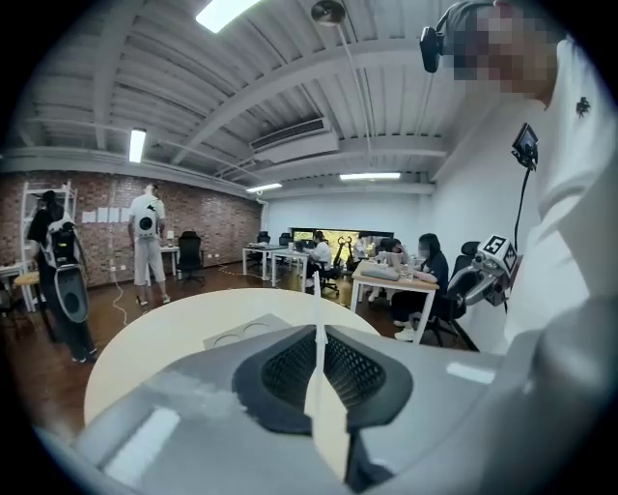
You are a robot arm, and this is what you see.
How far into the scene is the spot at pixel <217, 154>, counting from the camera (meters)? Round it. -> 2.50
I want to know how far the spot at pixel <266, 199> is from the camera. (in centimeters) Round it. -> 502
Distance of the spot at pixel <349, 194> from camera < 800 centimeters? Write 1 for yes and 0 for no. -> 1
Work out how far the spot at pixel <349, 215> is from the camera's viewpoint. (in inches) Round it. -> 154
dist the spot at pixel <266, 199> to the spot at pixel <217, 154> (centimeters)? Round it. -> 256
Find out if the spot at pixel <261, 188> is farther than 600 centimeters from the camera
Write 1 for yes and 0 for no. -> 0
